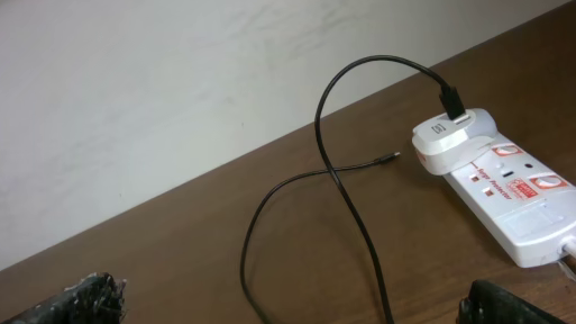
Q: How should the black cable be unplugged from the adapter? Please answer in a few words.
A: Grip the connector, not the cord
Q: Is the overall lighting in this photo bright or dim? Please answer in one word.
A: Dim
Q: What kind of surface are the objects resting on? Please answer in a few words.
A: A flat brown surface
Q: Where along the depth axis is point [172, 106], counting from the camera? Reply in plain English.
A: That's 59.6 centimetres.
